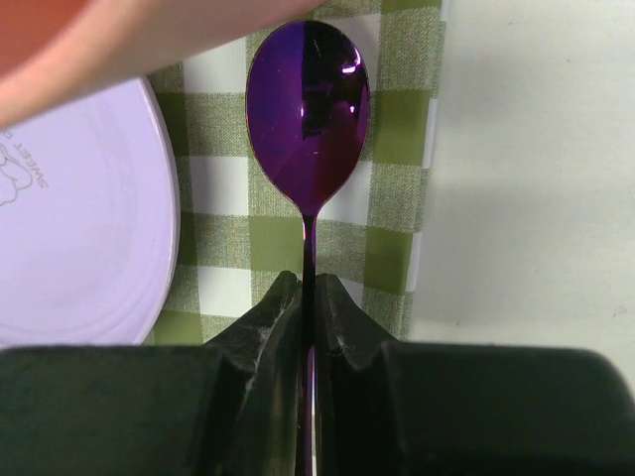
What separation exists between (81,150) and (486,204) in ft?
0.54

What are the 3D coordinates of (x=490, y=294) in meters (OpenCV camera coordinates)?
(0.070, 0.024, 0.155)

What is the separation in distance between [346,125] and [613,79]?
3.57 inches

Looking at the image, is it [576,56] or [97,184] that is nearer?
[576,56]

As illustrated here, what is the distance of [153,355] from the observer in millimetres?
33

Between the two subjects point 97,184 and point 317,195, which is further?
point 97,184

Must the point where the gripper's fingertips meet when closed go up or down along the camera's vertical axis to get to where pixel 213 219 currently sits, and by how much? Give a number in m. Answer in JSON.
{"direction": "up", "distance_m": 0.025}

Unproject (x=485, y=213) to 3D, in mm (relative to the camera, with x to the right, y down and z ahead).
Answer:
(64, -8, 146)

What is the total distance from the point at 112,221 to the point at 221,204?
51 millimetres

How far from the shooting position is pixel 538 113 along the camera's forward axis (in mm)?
134

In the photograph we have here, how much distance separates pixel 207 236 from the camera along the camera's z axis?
166 millimetres

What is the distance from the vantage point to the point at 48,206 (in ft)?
0.57

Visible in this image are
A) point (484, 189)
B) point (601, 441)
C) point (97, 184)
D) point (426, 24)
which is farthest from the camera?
point (97, 184)

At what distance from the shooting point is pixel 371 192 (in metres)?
0.14

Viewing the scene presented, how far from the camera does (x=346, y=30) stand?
0.435 feet

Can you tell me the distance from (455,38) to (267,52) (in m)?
0.07

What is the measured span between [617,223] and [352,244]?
96mm

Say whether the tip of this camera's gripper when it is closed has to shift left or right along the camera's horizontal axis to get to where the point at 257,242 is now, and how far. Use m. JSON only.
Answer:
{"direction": "left", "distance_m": 0.022}

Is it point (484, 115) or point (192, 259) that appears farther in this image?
point (192, 259)

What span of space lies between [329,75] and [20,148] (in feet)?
0.46

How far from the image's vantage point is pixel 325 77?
0.12 metres

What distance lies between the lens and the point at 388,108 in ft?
0.44

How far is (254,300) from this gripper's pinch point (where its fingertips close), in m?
0.03

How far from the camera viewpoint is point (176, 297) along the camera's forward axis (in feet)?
0.58

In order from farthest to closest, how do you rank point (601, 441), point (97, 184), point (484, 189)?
point (97, 184) > point (484, 189) > point (601, 441)

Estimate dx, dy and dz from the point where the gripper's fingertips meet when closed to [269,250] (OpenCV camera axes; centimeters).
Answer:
(-1.7, -1.2, 1.4)

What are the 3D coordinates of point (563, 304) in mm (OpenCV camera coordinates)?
(97, 27, 151)
